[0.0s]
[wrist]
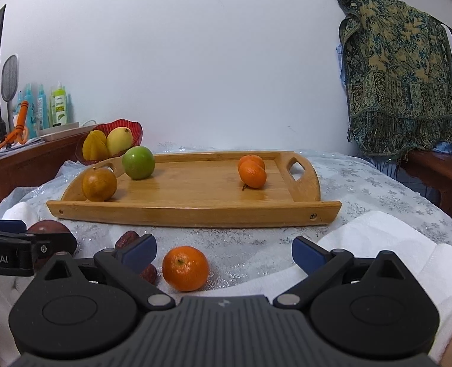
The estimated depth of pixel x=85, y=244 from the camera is 0.206 metres.
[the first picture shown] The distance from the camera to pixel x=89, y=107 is 0.776 metres.
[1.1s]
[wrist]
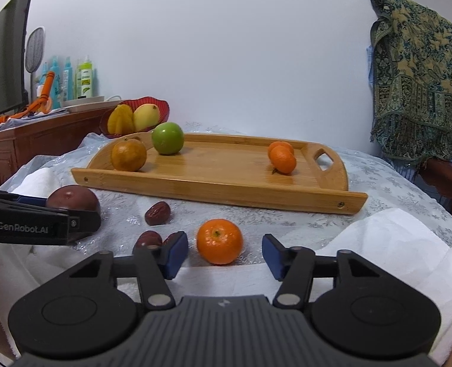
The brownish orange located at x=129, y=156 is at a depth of 0.278 metres.
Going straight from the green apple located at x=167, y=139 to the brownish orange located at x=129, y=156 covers 0.098 metres.
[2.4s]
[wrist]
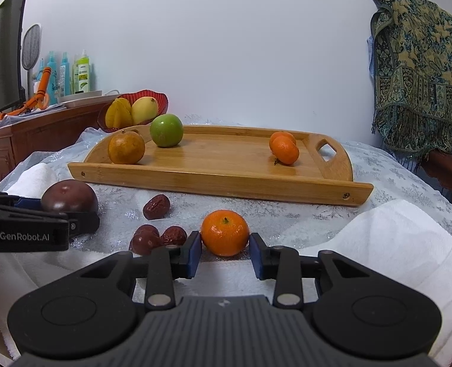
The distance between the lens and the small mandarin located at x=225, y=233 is 0.132 metres.
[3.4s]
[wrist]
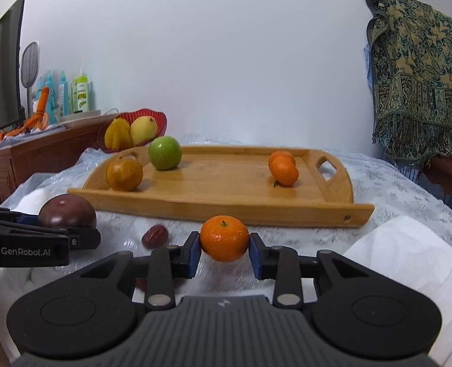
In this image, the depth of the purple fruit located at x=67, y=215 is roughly 0.160 metres.
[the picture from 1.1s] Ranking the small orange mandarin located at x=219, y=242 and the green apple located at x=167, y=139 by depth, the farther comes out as the green apple.
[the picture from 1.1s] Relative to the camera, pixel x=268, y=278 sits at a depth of 0.150 metres.
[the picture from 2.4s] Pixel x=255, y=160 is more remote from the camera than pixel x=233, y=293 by 0.188 metres.
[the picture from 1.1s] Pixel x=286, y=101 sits 0.717 metres from the camera.
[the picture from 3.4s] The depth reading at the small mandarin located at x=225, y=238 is 0.129 metres.
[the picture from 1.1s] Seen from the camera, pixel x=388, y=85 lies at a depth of 0.557 metres.
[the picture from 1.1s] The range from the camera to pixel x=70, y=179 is 0.307 metres.
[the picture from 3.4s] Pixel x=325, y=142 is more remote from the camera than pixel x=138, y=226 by 0.494 metres.
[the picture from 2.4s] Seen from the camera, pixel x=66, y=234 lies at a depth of 0.118 metres.
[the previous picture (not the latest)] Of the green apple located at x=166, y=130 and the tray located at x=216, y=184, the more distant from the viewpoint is the green apple.
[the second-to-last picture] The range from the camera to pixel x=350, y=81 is 0.633 metres.
